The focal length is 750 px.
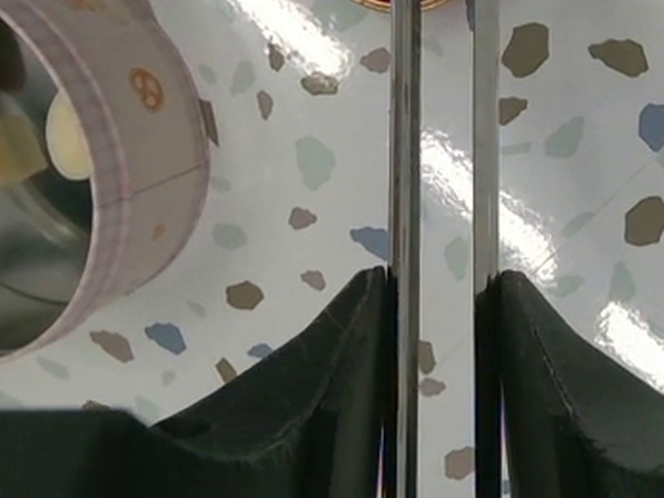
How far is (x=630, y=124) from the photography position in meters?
0.235

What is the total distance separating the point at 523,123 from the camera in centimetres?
24.7

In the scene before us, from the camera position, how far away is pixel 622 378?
0.289 feet

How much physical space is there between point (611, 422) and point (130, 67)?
221 millimetres

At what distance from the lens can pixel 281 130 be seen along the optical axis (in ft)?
0.915

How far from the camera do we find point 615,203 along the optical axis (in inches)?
9.62

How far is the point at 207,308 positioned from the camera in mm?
314

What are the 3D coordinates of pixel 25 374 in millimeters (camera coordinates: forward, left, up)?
(358, 133, -55)

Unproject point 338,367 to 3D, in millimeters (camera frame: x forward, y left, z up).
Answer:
(96, -1, -15)

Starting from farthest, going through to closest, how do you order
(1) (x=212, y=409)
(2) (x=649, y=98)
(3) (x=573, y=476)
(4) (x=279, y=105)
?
(4) (x=279, y=105)
(2) (x=649, y=98)
(1) (x=212, y=409)
(3) (x=573, y=476)

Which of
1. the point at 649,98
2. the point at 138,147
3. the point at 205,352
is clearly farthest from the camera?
the point at 205,352

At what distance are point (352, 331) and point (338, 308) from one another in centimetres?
1.3

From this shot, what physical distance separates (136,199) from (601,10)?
161 mm

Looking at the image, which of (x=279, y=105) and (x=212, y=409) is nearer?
(x=212, y=409)

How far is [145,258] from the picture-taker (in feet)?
0.917

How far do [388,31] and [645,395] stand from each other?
0.195 metres

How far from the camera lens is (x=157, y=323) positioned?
325 mm

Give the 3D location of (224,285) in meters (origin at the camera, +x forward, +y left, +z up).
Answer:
(0.308, 0.041, -0.014)

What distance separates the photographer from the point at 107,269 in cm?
25.3

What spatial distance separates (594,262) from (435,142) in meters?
0.070

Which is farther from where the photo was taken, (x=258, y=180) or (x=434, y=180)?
(x=258, y=180)

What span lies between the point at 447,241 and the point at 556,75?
71 millimetres

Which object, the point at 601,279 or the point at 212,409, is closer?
the point at 212,409
